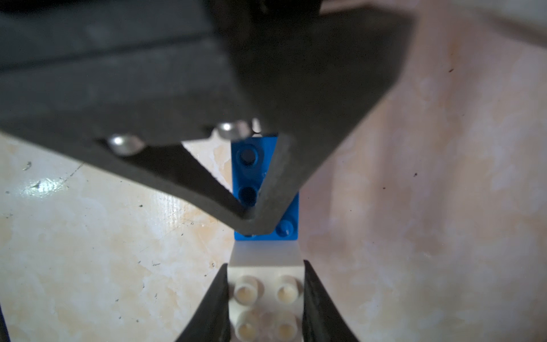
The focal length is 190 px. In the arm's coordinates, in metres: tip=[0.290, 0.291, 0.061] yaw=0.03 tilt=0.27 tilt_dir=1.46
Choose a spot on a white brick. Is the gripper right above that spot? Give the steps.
White brick: at (264, 295)
Going straight down, the gripper lands at: (268, 275)
Error right in the picture ≈ -0.002 m
Error up in the picture ≈ 0.003 m
Picture right, in the arm's axes = (cos(yaw), sin(yaw)) = (cos(0.03), sin(0.03)) = (1.000, 0.030)
Picture up, in the arm's axes = (-sin(yaw), cos(yaw)) = (-0.030, 1.000)
Move = error right * picture right + error up * picture up = -0.002 * (1.000, 0.030) + 0.003 * (-0.030, 1.000) = (-0.002, 0.003) m
Target = tip + move = (0.290, 0.291) + (-0.002, 0.003) = (0.288, 0.294) m
Length of the move = sqrt((-0.002)^2 + 0.003^2) = 0.004 m
Lined up (within 0.02 m)? 0.004 < 0.02, so yes
